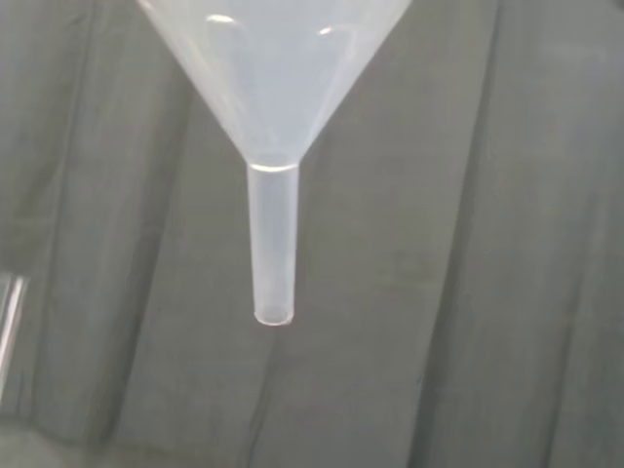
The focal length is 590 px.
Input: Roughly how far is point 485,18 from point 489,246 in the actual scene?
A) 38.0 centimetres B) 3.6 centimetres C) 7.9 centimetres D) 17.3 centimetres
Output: A
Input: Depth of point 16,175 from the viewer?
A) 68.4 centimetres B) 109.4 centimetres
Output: B
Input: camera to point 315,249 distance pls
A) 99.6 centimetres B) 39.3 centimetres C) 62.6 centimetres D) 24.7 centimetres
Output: A
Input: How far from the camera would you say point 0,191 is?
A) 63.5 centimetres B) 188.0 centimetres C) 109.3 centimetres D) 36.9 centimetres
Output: C
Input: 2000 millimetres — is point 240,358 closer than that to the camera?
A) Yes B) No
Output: A
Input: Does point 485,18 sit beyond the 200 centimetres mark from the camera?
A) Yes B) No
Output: B
